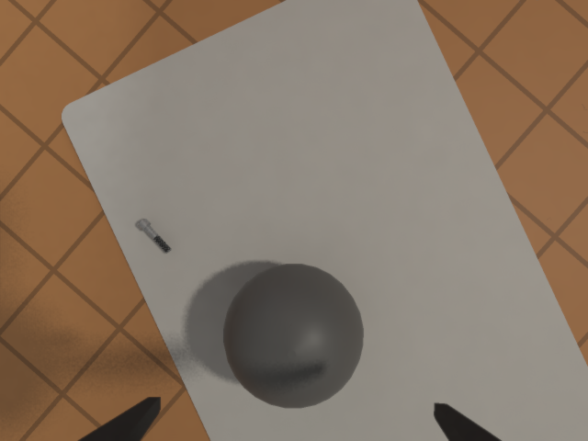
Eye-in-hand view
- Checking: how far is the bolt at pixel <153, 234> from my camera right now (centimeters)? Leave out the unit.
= 24.5
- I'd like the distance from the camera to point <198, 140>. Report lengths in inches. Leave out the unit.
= 9.8
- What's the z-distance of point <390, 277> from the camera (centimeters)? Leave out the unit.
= 24.8
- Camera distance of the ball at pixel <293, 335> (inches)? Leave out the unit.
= 7.2
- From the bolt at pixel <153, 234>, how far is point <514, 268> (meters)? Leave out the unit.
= 0.199
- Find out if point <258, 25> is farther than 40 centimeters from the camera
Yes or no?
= No
